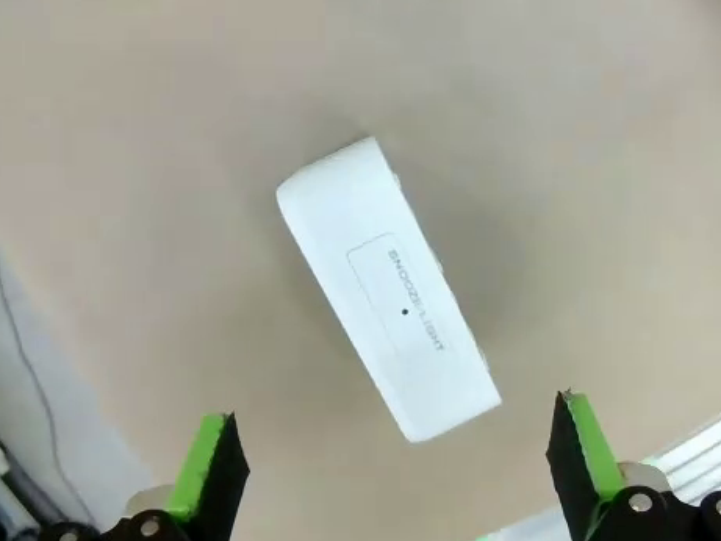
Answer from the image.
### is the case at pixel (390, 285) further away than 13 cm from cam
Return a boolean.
True

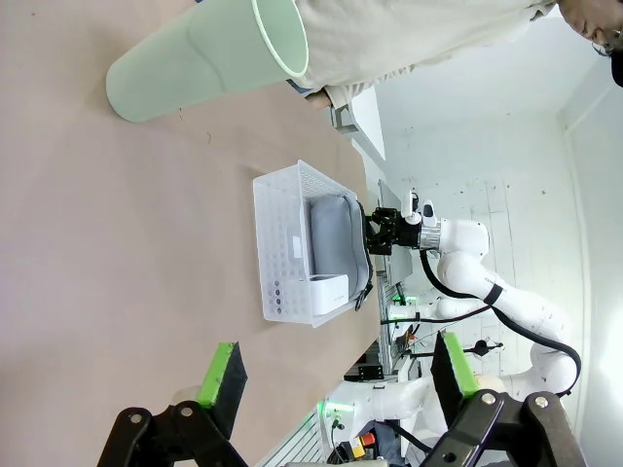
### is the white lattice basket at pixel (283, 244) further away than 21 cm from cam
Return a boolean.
True

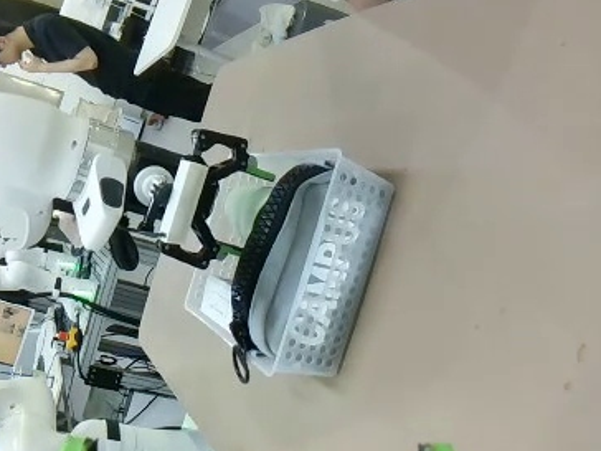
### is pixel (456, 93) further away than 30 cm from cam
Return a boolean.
True

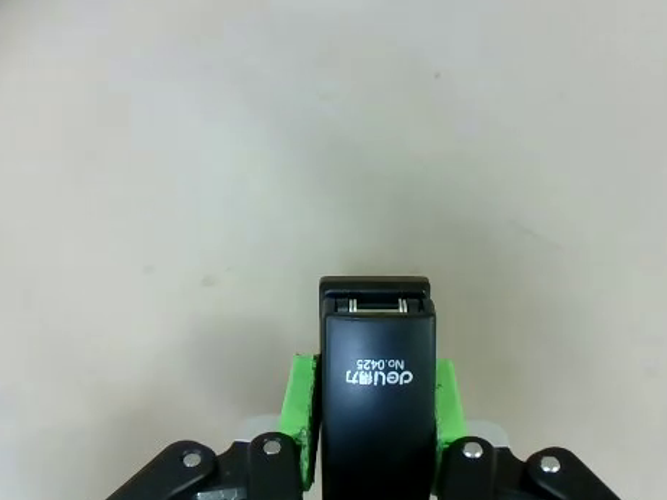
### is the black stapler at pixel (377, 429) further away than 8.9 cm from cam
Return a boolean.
True

